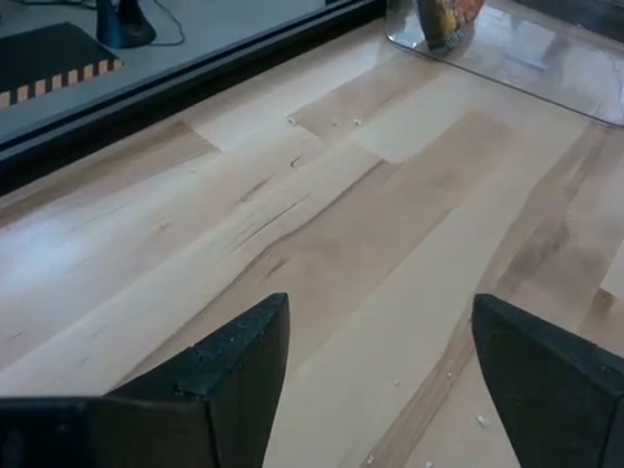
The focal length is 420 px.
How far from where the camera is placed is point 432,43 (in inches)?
13.77

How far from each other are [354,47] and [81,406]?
37.3 centimetres

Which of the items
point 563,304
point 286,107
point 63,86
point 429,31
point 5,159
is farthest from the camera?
point 63,86

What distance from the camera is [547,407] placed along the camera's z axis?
7.0 cm

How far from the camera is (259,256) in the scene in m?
0.220

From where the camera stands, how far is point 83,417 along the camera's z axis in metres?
0.037

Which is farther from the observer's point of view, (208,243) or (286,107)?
(286,107)

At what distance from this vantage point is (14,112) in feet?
5.274

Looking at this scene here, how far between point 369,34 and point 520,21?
0.534ft

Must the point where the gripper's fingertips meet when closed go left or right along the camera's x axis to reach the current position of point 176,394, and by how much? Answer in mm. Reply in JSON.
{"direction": "left", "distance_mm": 38}

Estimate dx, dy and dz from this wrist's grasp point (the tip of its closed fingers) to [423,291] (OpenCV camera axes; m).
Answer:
(0.038, 0.009, 0.100)

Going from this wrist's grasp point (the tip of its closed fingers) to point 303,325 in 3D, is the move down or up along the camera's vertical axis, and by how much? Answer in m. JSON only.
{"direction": "down", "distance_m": 0.022}

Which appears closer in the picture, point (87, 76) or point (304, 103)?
point (304, 103)

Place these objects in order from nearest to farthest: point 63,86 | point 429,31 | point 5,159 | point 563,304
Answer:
point 563,304, point 5,159, point 429,31, point 63,86

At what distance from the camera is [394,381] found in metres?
0.179

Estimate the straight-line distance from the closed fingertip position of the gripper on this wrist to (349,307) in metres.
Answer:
0.095

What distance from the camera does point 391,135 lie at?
28.7 cm

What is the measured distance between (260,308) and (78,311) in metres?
0.141

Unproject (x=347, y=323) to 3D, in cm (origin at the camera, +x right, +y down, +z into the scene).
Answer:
(1.7, 4.2, 19.7)

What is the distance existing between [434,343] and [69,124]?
9.32 inches

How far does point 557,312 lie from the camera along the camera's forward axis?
20.2 centimetres

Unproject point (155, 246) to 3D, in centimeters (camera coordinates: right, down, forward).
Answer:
(-8.0, 0.6, 22.3)

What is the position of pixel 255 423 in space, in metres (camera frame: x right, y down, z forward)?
(-0.011, 0.036, 0.080)

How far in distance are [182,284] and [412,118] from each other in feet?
0.641

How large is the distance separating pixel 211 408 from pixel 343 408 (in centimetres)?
12.3

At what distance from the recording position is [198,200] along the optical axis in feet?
0.799

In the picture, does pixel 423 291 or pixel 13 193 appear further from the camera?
pixel 13 193
